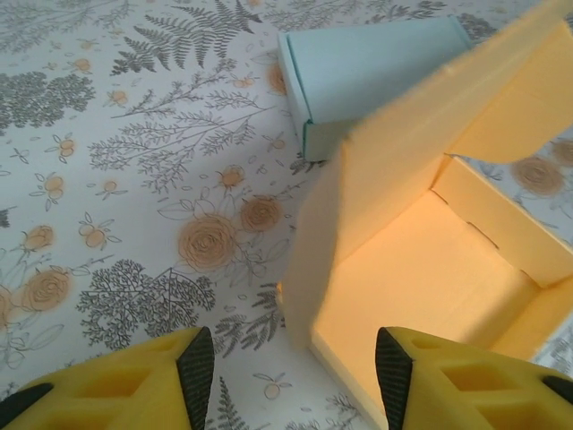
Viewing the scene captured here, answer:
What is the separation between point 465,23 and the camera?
363 millimetres

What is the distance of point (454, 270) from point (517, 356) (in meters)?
0.063

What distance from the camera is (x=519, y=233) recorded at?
0.222 metres

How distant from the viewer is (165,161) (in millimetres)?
272

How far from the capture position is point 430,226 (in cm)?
25.1

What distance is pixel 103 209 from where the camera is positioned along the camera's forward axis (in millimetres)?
252

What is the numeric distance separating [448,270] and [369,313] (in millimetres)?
65

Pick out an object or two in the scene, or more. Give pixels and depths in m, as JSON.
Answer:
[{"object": "closed light-blue box", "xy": [366, 72], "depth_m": 0.263}]

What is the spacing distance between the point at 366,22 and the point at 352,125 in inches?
7.06

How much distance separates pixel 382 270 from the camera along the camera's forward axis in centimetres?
23.5

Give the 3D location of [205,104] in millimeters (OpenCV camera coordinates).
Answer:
(-73, -96, 301)

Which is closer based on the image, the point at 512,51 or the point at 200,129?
the point at 512,51

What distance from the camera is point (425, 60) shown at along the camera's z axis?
10.64 inches

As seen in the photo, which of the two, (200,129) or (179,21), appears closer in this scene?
(200,129)

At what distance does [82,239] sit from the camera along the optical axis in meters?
0.240

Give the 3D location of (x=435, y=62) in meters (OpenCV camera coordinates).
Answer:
(0.114, -0.119, 0.269)

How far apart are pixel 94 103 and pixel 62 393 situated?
0.299 metres

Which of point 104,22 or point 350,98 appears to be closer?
point 350,98
